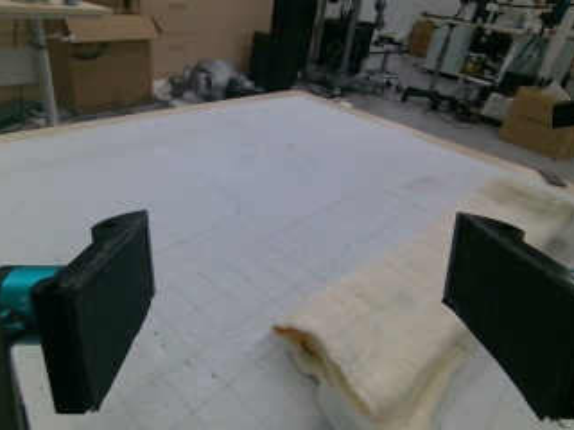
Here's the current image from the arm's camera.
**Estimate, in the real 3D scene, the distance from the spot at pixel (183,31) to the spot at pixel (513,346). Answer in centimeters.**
about 322.3 cm

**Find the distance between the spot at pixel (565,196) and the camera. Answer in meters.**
about 0.459 m

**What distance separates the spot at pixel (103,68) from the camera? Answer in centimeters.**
about 219.1 cm

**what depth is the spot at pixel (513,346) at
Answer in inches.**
about 3.1 in

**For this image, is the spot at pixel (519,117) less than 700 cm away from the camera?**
yes

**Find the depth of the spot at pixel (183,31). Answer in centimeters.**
about 286.2 cm

